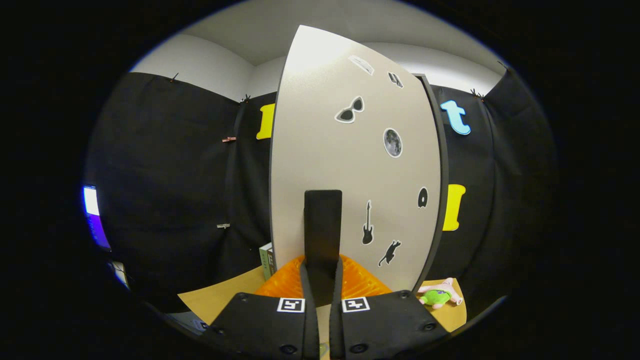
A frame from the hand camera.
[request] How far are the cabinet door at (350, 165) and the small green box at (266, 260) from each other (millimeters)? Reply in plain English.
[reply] 617 mm
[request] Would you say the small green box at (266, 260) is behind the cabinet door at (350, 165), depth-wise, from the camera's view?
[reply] Yes.
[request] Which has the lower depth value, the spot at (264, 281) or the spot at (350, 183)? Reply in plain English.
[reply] It's the spot at (350, 183).
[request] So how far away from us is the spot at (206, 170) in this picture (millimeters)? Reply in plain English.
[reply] Close to 797 mm.
